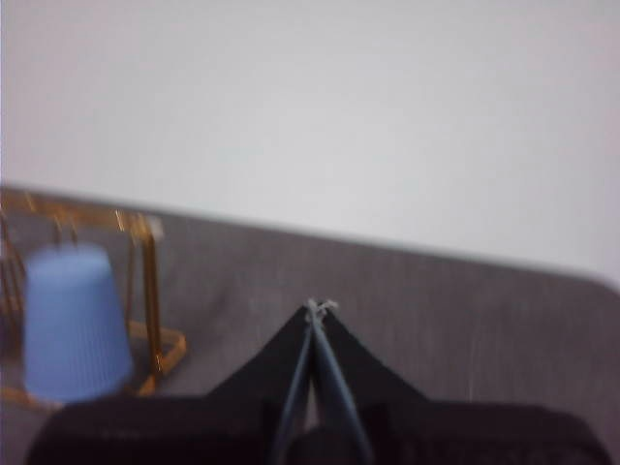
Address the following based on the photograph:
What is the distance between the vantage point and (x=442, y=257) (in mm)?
776

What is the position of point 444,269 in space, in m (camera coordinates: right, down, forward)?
(0.210, 0.064, 0.726)

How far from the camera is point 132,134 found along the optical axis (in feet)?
2.60

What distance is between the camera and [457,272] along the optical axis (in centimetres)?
72.3

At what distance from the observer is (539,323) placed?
0.61 metres

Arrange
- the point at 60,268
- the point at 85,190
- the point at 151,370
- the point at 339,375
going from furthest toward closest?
the point at 85,190
the point at 151,370
the point at 60,268
the point at 339,375

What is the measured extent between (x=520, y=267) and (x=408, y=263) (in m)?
0.20

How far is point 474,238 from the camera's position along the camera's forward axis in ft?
2.60

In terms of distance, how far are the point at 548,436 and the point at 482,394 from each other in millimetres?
460

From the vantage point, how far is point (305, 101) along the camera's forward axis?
73.3 cm

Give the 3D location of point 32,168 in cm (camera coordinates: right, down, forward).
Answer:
(-54.7, -12.1, 84.2)

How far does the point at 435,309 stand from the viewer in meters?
0.61

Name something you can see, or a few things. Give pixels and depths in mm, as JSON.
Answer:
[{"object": "blurred blue cup", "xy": [72, 319], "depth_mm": 326}, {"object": "rack", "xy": [150, 282], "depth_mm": 394}]

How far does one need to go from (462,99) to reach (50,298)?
0.63m

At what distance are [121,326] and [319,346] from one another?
0.32 meters

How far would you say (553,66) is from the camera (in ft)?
2.21

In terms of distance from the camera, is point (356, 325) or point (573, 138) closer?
point (356, 325)

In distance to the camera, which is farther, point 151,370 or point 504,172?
point 504,172
